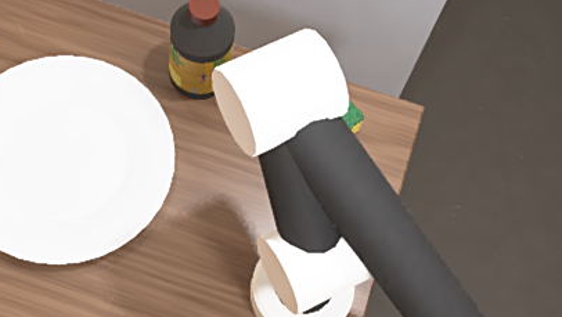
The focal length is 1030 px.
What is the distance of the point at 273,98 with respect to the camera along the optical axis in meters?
0.774

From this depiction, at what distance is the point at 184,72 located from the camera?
1.050 m

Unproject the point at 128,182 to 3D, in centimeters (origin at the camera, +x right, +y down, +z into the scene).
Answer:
(-15.6, 2.4, 104.9)

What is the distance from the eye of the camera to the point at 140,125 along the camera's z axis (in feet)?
3.509

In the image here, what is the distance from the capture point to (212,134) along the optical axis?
108.6 centimetres

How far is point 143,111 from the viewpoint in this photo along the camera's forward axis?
3.523ft

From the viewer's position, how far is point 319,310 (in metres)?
0.989

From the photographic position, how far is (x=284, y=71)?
2.559 feet

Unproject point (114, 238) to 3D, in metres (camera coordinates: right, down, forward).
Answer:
(-0.165, 0.080, 1.017)

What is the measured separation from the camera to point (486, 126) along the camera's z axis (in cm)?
205.5

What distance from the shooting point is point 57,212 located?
103.1 centimetres

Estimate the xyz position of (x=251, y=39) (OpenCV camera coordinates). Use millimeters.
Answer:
(-49, -194, 1677)
